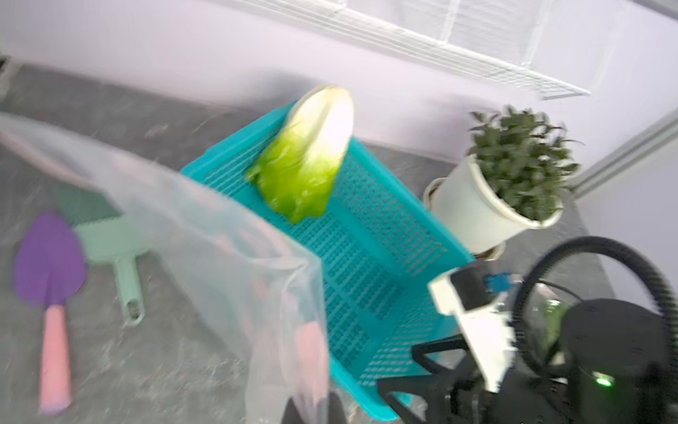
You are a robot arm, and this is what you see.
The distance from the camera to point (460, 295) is 331 mm.
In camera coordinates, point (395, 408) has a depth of 349 mm.
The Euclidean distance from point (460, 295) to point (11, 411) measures 441 mm.
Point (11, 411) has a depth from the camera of 352 mm.
